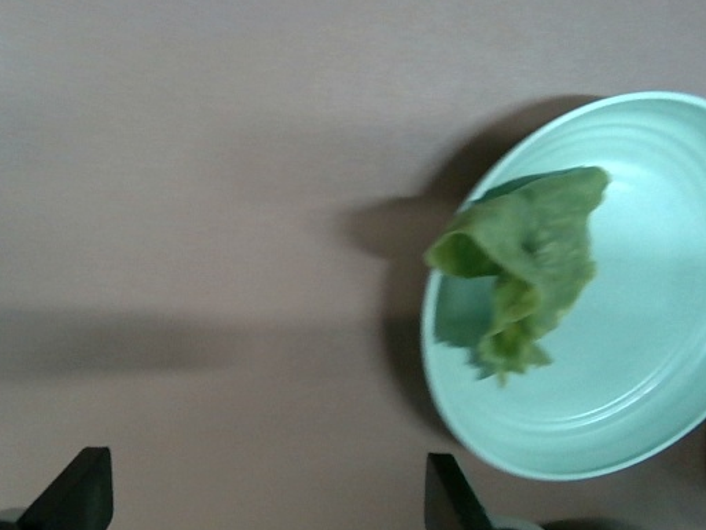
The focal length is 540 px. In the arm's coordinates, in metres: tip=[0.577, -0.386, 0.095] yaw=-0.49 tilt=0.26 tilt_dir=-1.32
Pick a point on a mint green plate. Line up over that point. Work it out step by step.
Mint green plate: at (646, 346)
Going straight down, the gripper lands at: (246, 355)
Offset right in the picture: about 0.213 m
Offset up in the picture: about -0.013 m
Picture right, in the arm's axes = (cos(yaw), sin(yaw)) = (cos(-0.49), sin(-0.49)) = (0.882, -0.471)
Picture up, in the arm's axes = (-sin(yaw), cos(yaw)) = (0.471, 0.882)
Move = offset right * picture right + offset up * picture up = 0.213 * (0.882, -0.471) + (-0.013) * (0.471, 0.882) = (0.182, -0.112) m
Goal = tip + move = (0.577, -0.386) + (0.182, -0.112) = (0.759, -0.498) m
Length of the move = sqrt(0.182^2 + (-0.112)^2) = 0.214 m
Already lined up (within 0.02 m)? 0.214 >= 0.02, so no
